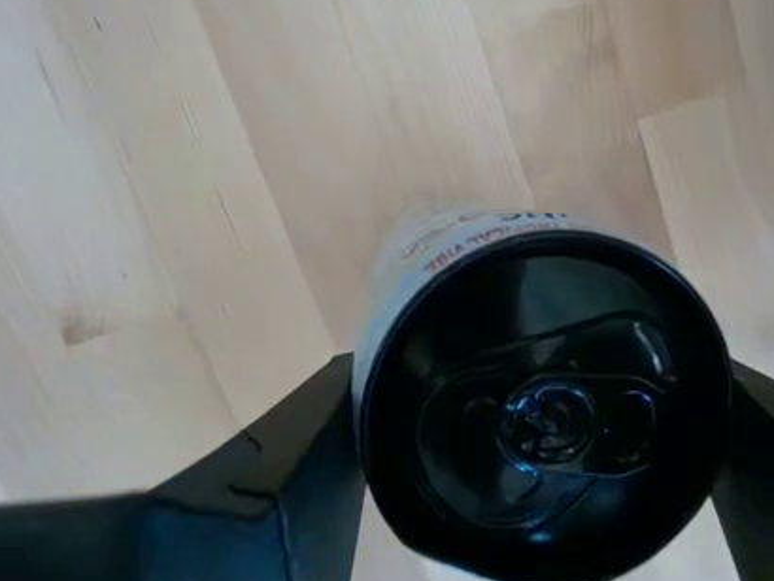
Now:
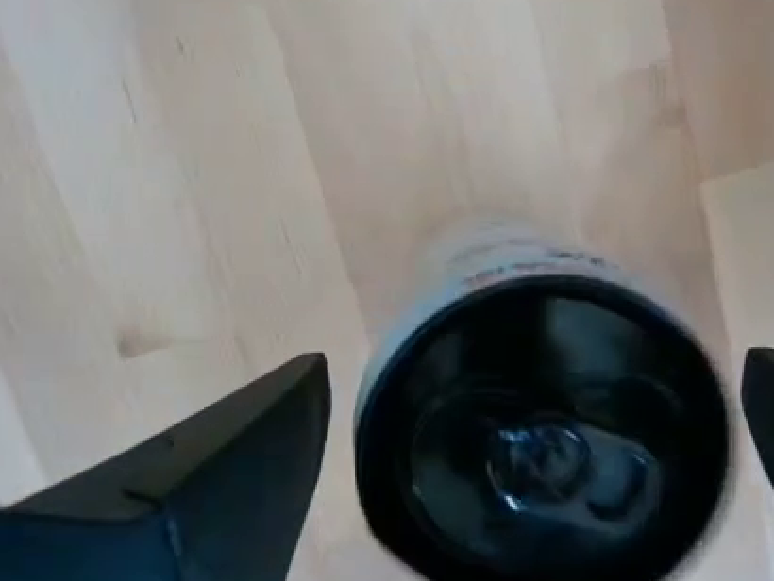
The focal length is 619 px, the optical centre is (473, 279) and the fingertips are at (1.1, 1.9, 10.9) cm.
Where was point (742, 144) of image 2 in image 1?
[676, 75]
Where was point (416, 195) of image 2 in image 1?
[354, 161]
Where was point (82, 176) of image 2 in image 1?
[9, 166]
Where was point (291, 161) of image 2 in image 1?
[223, 133]
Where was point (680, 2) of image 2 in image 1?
out of view
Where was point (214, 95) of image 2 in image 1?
[137, 71]
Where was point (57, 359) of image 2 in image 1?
[1, 354]
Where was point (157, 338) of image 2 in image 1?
[101, 324]
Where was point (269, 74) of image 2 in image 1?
[191, 44]
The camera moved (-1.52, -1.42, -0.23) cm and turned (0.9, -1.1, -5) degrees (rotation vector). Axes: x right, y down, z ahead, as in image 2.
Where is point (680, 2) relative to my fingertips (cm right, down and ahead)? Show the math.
Match in image 1: out of view, so can't triangulate
Estimated depth ≈ 22.7 cm
Right of the camera ≈ 7.7 cm
Down from the camera ≈ -10.3 cm
From the fingertips = (right, down, depth) - fingertips = (7.7, -10.3, 22.7) - (1.1, 1.9, 10.9) = (6.6, -12.2, 11.8) cm
Between the fingers? no
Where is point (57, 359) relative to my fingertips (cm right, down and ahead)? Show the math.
Match in image 1: (1, 354)
Lens distortion: small
Corrected for the turn = (1, 354) rotated by (-0.9, 1.1, 5) degrees = (14, 322)
Shift in x = 14 - 57 = -43 px
Pixels from centre = 14 - 473 = -459 px
Depth = (focal length · move right - pixels from centre · move ahead) / shift = (619 · (-1.52) - (-459) · (-0.23)) / (-43) = (-940.88 - 105.57) / (-43) = -1046.45 / (-43) = 24.3 cm
Right of the camera ≈ -16.5 cm
Down from the camera ≈ 3.2 cm
From the fingertips = (right, down, depth) - fingertips = (-16.5, 3.2, 24.3) - (1.1, 1.9, 10.9) = (-17.6, 1.3, 13.4) cm
Between the fingers? no
